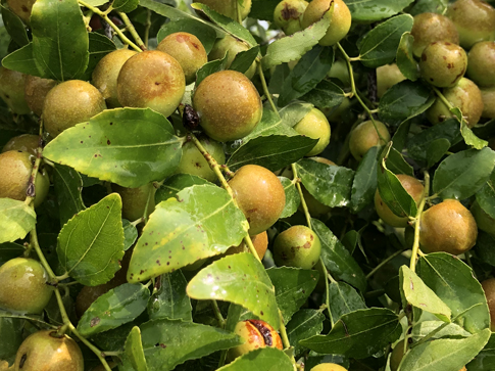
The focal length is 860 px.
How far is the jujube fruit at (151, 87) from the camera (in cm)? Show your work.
Endpoints: (117, 83), (185, 83)
Real size ≈ 2.5 cm
Size in pixels = 185 − 117 = 68 px
Distance = focal length × real size / size in pixels = 860 × 2.5 / 68 = 31.6 cm
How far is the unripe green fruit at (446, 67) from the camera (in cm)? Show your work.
Endpoints: (419, 64), (467, 64)
Real size ≈ 2.2 cm
Size in pixels = 467 − 419 = 48 px
Distance = focal length × real size / size in pixels = 860 × 2.2 / 48 = 39.4 cm
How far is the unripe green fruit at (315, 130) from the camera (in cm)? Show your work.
Endpoints: (306, 113), (323, 150)
Real size ≈ 1.8 cm
Size in pixels = √((323 − 306)² + (150 − 113)²) = 41 px
Distance = focal length × real size / size in pixels = 860 × 1.8 / 41 = 37.8 cm
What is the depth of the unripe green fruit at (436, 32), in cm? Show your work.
Endpoints: (410, 33), (458, 33)
Real size ≈ 2.3 cm
Size in pixels = 458 − 410 = 48 px
Distance = focal length × real size / size in pixels = 860 × 2.3 / 48 = 41.2 cm
